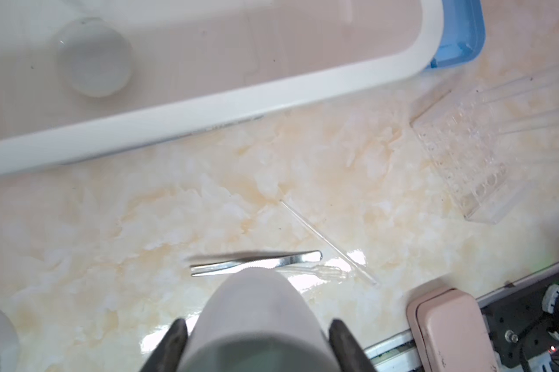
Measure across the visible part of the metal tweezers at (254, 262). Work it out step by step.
Real size ≈ 13.9 cm
Endpoints: (190, 270), (321, 254)
Size in the image = √((321 - 190)² + (270 - 254)²) = 132 px
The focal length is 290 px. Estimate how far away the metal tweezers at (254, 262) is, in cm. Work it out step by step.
Depth = focal length · real size / size in the image = 290 · 13.9 / 132 = 30.5 cm
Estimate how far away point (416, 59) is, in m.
0.15
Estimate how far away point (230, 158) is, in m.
0.30
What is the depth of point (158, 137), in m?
0.13
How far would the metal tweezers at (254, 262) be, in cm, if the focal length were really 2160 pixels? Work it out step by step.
Depth = focal length · real size / size in the image = 2160 · 13.9 / 132 = 227.5 cm
